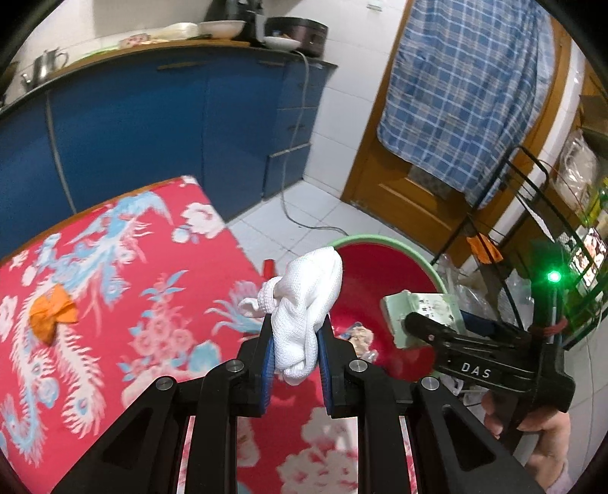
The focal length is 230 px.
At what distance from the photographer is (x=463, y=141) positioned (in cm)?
80.6

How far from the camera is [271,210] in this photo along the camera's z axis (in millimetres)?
1198

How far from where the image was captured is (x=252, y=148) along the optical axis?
2.929 feet

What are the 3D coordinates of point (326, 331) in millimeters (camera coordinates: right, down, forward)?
(12, 33, 103)

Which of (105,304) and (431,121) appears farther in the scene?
(431,121)

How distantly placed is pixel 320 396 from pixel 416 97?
1.22 meters

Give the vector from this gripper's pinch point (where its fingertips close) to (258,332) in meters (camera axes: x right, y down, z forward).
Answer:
(-0.037, 0.031, 0.073)

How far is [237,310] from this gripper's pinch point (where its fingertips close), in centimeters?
10.2

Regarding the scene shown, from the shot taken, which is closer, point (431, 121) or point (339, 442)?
point (339, 442)

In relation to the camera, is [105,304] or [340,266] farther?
[105,304]

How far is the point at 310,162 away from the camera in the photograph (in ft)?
4.48

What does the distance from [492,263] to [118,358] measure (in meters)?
0.64

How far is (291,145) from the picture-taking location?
1.13 meters

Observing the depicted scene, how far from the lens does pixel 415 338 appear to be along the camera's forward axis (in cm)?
18.2

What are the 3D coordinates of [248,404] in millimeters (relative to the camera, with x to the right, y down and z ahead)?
(-16, 46, 64)

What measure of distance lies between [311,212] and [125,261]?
1.12 m

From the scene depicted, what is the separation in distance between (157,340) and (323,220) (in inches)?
44.60

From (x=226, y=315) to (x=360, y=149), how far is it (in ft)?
3.96

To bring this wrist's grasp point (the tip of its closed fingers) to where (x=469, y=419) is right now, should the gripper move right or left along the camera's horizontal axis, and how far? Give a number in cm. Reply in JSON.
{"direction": "right", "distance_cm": 5.1}

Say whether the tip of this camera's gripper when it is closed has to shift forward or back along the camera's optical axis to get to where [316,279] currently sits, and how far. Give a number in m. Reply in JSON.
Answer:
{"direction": "back", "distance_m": 0.021}

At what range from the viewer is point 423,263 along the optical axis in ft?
1.13

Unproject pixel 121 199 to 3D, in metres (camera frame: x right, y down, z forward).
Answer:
(-0.275, -0.093, 0.276)

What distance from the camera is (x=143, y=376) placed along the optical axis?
0.489 feet

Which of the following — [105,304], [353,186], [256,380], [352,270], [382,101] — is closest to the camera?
[256,380]

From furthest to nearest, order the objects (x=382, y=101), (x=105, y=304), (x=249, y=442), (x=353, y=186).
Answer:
(x=353, y=186) → (x=382, y=101) → (x=105, y=304) → (x=249, y=442)

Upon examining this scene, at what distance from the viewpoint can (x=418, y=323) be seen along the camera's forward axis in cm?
17.3

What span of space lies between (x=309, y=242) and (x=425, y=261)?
78.5 cm
